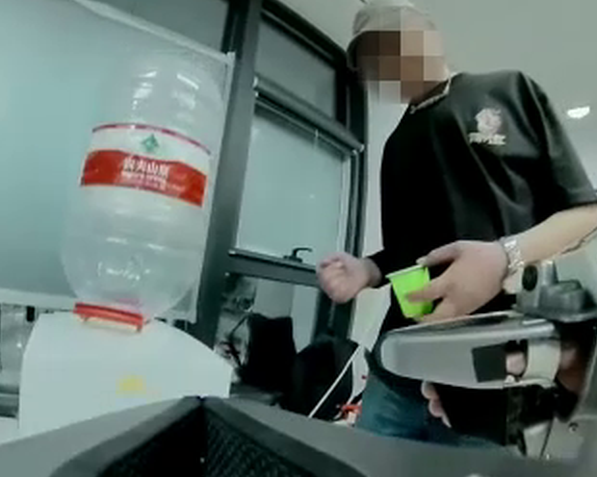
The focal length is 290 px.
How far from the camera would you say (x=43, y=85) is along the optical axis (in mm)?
655

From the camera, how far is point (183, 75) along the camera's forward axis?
16.03 inches

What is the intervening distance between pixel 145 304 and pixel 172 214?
0.443ft

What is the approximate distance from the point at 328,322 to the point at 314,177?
800 millimetres

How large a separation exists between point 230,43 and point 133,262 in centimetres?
133.5

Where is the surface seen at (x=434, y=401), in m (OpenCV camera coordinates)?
(0.103, 0.112, 0.196)

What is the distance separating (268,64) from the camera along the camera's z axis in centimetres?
145.3

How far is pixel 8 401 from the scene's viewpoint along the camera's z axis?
0.503 m

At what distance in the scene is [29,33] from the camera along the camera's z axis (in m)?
0.605

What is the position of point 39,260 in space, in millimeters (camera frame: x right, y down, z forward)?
(-781, 58, 652)

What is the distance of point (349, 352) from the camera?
3.873ft

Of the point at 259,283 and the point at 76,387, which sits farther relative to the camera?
the point at 259,283

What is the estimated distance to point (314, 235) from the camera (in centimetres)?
154.8

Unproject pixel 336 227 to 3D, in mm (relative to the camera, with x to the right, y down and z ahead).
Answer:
(209, -59, 1687)

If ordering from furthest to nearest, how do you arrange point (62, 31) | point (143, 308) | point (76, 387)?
point (62, 31), point (143, 308), point (76, 387)

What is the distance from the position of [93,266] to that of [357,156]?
1651 mm

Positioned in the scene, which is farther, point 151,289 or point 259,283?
point 259,283

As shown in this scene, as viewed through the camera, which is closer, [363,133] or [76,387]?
[76,387]

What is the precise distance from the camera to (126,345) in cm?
30.9

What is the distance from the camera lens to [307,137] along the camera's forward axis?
5.086 ft

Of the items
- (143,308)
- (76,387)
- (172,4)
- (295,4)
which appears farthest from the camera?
(295,4)

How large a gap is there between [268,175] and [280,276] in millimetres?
457

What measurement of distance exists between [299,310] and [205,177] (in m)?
1.290
